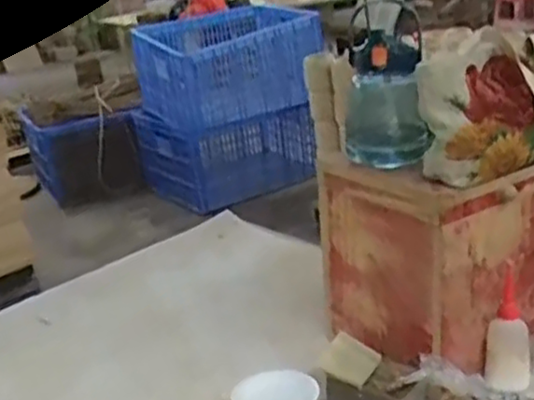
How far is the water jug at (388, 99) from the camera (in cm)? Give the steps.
Opposite edges: (384, 31), (383, 169)
Real size ≈ 18.9 cm
Size in the image = sqrt((384 - 383)^2 + (169 - 31)^2) = 138 px
Focal length ≈ 710 px
Distance from the camera = focal length * real size / size in the image = 710 * 18.9 / 138 = 97.2 cm
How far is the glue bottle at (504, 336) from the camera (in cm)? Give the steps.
Opposite edges: (510, 264), (510, 392)
Real size ≈ 17.9 cm
Size in the image = 392 - 264 = 128 px
Distance from the camera = focal length * real size / size in the image = 710 * 17.9 / 128 = 99.3 cm
